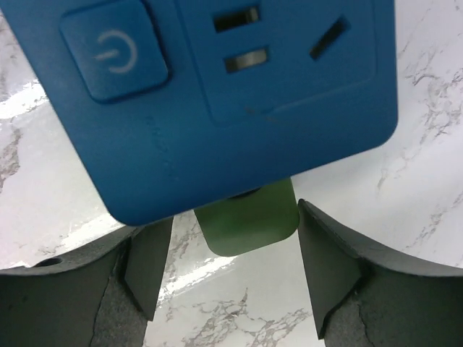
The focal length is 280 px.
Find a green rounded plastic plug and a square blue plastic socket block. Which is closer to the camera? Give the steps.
Green rounded plastic plug: pixel (249, 217), depth: about 12.7 cm
Square blue plastic socket block: pixel (217, 108), depth: about 4.8 cm
Comparison: 4.8 < 12.7
Closer to the camera: square blue plastic socket block
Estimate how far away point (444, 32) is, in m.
0.14
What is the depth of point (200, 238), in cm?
16.3
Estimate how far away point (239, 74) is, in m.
0.05
